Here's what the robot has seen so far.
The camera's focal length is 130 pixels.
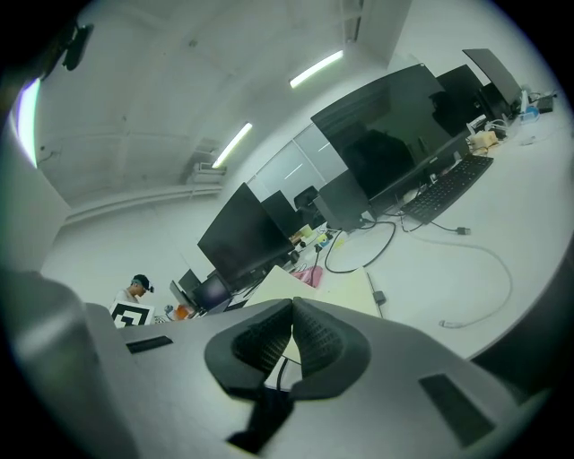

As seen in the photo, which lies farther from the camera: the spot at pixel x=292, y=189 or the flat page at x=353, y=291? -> spot at pixel x=292, y=189
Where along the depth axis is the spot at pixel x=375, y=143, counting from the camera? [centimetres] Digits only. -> 38
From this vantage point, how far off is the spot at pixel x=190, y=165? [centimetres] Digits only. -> 297
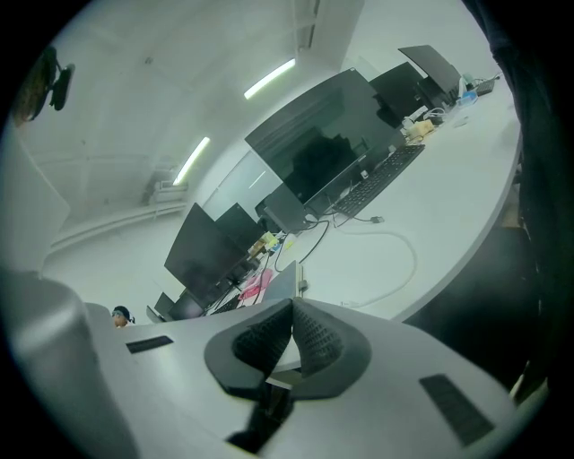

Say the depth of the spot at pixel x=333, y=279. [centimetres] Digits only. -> 26
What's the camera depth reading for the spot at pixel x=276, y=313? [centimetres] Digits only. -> 9
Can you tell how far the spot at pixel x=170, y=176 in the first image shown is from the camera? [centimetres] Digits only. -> 271
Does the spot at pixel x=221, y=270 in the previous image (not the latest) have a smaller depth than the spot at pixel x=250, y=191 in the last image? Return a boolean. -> True
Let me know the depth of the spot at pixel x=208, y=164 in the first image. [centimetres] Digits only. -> 309
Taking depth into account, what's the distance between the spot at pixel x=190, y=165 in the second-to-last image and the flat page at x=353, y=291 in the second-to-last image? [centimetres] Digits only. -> 432
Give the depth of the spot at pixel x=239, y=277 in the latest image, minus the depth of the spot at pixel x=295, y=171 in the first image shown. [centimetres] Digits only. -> -235
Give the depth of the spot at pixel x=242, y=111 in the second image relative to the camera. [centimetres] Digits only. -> 280
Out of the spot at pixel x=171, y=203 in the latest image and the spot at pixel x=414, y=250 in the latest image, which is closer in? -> spot at pixel x=414, y=250 in the latest image
